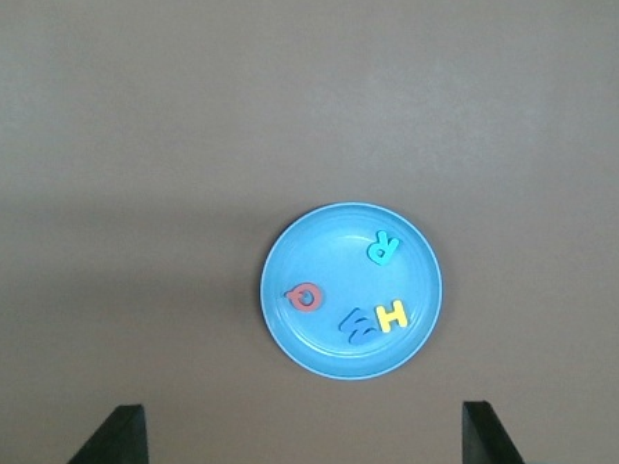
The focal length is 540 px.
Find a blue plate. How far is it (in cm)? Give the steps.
Pixel: (310, 248)
Edges: (261, 291), (442, 291)
Size in the image = 442 - 261 = 181 px
True size ≈ 19.8 cm
Distance = focal length * true size / size in the image = 540 * 19.8 / 181 = 59.1 cm
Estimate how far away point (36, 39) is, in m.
0.566
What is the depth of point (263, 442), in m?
0.621
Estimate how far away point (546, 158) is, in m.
0.600
